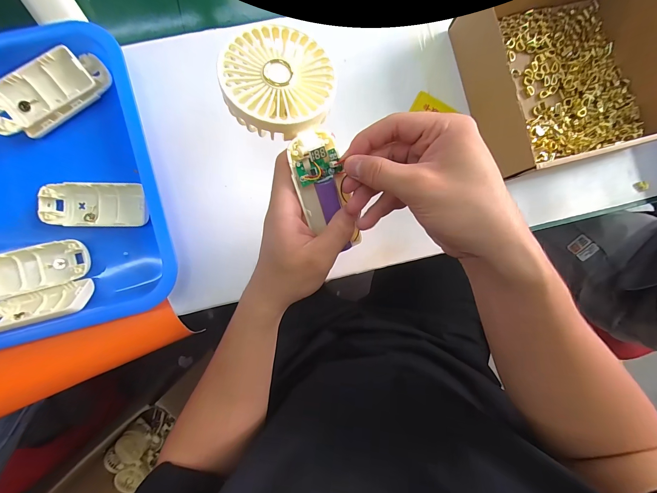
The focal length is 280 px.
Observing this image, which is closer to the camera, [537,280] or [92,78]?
[537,280]

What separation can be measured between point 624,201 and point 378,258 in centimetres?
32.3

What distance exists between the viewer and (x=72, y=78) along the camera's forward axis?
0.31m

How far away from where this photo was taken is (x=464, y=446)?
9.53 inches

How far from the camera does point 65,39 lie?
0.30 metres

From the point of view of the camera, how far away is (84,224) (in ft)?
0.98

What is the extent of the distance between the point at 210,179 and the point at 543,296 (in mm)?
358

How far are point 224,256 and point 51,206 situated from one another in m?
0.18

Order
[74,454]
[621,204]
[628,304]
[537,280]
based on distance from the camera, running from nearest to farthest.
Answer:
[537,280] < [621,204] < [628,304] < [74,454]

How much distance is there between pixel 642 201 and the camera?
0.36 metres

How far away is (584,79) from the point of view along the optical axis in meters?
0.34

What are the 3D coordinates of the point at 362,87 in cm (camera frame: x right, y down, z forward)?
(4.2, -19.7, 35.1)

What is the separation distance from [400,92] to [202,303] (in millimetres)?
345

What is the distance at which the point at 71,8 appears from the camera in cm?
30.8

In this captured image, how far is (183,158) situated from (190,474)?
32.7 cm

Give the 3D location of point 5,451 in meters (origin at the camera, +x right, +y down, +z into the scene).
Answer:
(-0.578, 0.366, 0.508)

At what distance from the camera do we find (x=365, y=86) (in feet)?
1.15

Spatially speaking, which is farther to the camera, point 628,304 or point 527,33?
point 628,304

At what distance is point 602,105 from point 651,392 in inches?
57.03

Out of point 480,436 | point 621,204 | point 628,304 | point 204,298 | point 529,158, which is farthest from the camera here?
point 628,304

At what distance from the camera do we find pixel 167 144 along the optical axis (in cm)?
32.9

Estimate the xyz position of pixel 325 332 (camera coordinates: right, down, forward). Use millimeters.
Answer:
(-5, 137, 453)
